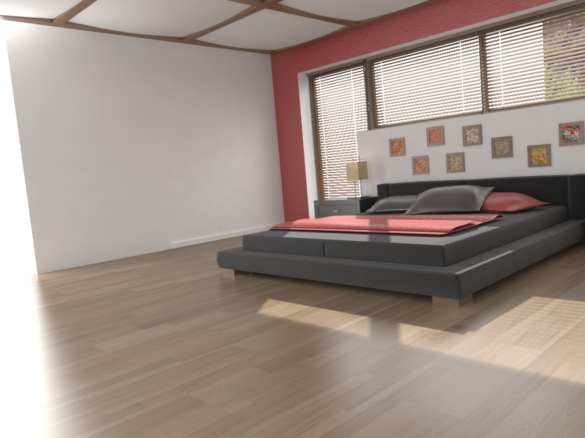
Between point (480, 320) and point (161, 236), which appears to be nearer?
point (480, 320)

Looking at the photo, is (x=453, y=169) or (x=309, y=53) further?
(x=309, y=53)

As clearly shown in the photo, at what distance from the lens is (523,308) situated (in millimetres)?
2625

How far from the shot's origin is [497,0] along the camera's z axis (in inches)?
190

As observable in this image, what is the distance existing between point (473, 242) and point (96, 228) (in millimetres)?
3947

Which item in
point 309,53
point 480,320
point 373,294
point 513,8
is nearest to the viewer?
point 480,320

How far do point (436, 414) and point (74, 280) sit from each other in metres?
3.74

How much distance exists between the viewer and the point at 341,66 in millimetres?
6453

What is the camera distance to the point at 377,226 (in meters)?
3.68

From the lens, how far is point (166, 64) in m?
5.99

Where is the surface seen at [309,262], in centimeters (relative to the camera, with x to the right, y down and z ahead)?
(12, 30, 348)

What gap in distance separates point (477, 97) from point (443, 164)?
0.77 metres

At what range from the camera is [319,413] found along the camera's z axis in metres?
1.68

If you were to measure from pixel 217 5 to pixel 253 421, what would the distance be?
398 centimetres

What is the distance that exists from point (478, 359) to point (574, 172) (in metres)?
3.15

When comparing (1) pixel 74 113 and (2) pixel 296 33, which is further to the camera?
(2) pixel 296 33

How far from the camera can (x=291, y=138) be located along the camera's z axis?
704cm

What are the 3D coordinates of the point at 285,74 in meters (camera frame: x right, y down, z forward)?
(-0.09, -1.98, 6.96)

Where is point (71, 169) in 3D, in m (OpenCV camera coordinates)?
(-2.28, -0.52, 5.24)

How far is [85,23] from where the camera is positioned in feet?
15.9

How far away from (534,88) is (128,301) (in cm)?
414

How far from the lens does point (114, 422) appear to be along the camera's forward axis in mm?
1746

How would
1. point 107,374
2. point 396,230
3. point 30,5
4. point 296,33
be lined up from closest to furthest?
point 107,374 → point 396,230 → point 30,5 → point 296,33
